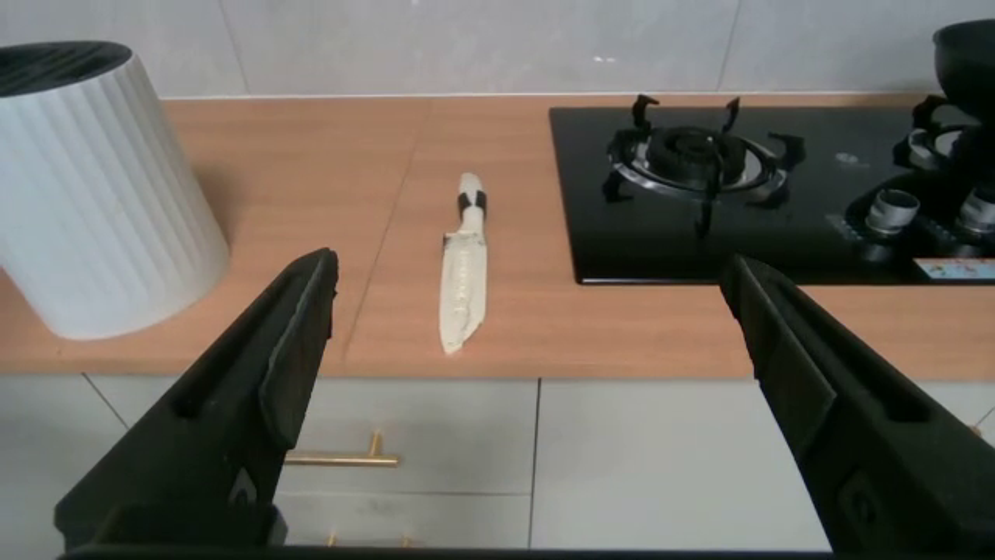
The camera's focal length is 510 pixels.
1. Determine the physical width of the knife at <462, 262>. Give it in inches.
1.7
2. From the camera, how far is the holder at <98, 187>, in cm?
36.1
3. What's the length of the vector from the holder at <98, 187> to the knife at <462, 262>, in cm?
28.0
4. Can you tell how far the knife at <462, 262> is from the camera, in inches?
18.3
